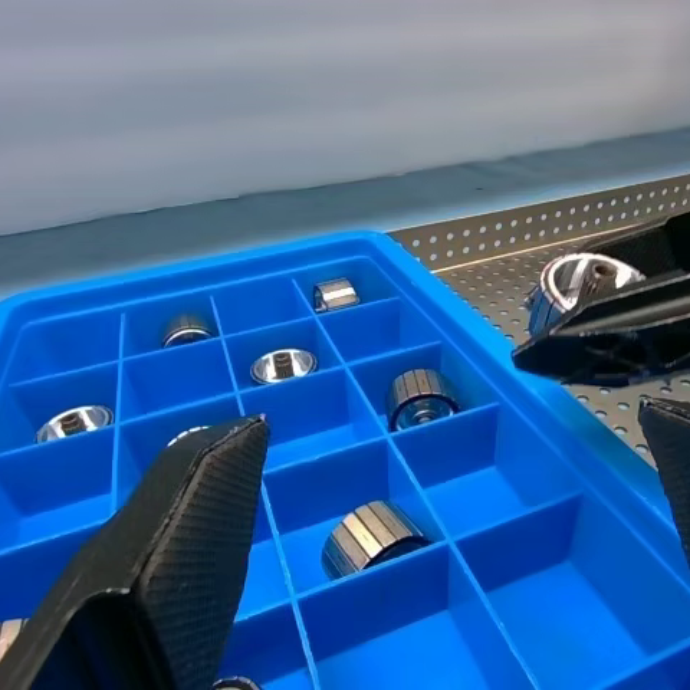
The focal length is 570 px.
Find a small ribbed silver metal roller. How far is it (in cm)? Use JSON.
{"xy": [375, 532], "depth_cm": 18.9}
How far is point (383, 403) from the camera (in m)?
0.277
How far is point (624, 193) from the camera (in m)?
0.568
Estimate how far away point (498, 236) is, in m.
0.517
